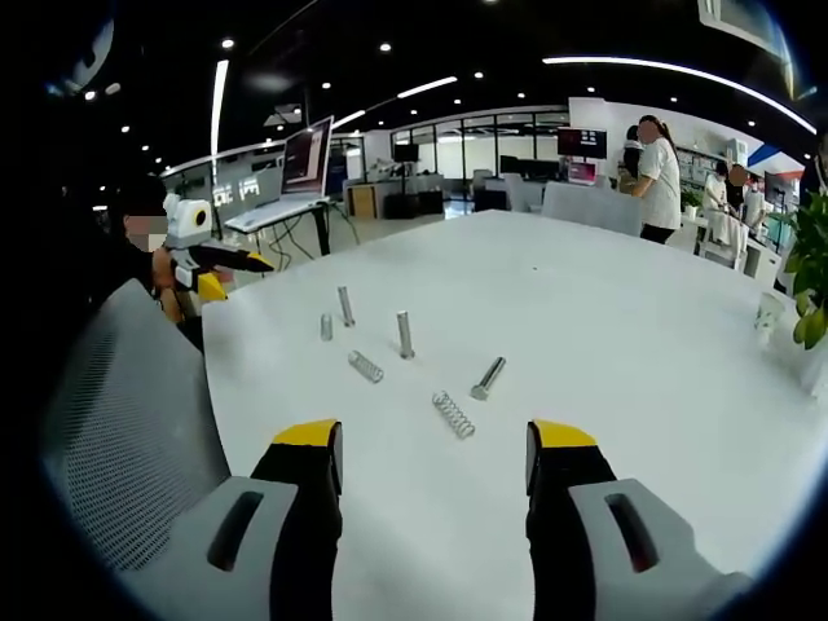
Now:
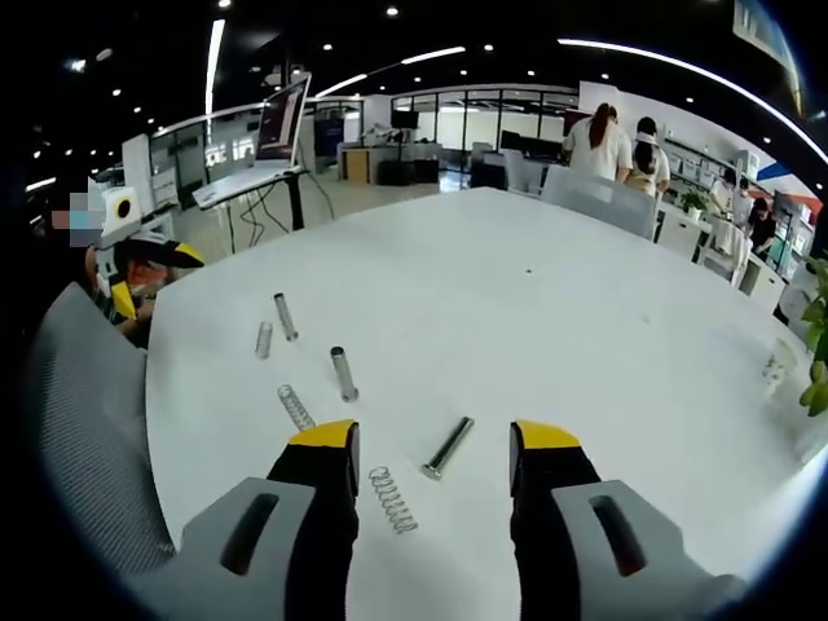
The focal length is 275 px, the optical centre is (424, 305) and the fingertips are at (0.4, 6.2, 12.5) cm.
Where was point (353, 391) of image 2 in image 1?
[411, 352]
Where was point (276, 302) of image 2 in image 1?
[340, 294]
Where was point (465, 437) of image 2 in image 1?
[501, 368]
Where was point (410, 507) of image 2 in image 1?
[467, 416]
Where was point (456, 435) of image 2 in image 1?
[494, 368]
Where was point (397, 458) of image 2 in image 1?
[452, 387]
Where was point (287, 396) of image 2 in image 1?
[356, 360]
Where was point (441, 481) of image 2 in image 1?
[488, 400]
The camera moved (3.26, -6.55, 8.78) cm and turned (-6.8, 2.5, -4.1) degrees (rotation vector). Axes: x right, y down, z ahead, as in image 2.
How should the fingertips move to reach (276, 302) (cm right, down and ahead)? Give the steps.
In image 1: (340, 294)
Lens distortion: too large to triangulate
Estimated depth ~ 26.3 cm
Right of the camera ~ -15.8 cm
Down from the camera ~ -0.4 cm
From the fingertips = (right, down, depth) - fingertips = (-15.8, -0.4, 26.3) - (0.4, 6.2, 12.5) = (-16.2, -6.6, 13.8) cm
Between the fingers? no
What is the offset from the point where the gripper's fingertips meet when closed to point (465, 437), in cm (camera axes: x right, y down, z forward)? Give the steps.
In image 1: (501, 368)
Lens distortion: small
With the camera's turn undone = (501, 368) rotated by (6.8, -2.5, 4.1) degrees = (483, 339)
Disparity in y = 339 - 437 = -98 px
Pixels from centre = 339 - 305 = 34 px
Depth = (focal length * move down - pixels from centre * move ahead) / disparity = (275 * (-6.55) - 34 * 8.78) / (-98) = (-1801.25 - 298.52) / (-98) = -2099.77 / (-98) = 21.4 cm
Right of the camera ~ 3.5 cm
Down from the camera ~ 11.3 cm
From the fingertips = (right, down, depth) - fingertips = (3.5, 11.3, 21.4) - (0.4, 6.2, 12.5) = (3.1, 5.1, 8.9) cm
Between the fingers? no
